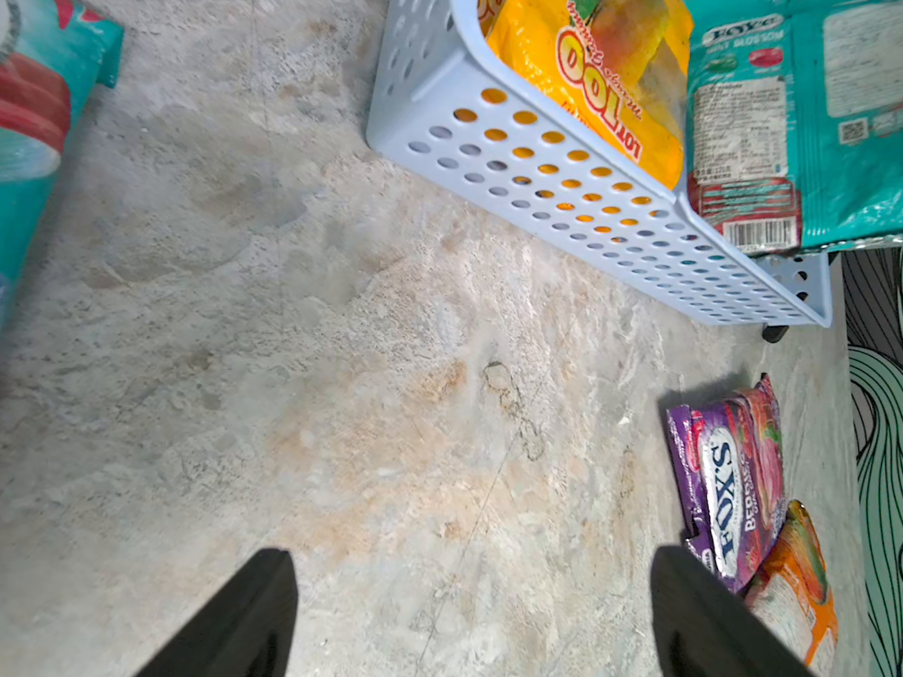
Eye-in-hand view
Does the teal candy bag located at <824, 53> appear to the left or to the right of the yellow bag located at <584, 16> in the frame?
(1) left (2) right
-> 2
With a forward move of 9 cm, do the fingertips end up beyond where they'd be level with the yellow bag located at <584, 16>?
(1) Yes (2) No
-> 2
Does a forward translation of 10 cm carry the gripper's fingertips past the point level with the teal candy bag located at <824, 53>?
(1) No (2) Yes
-> 1
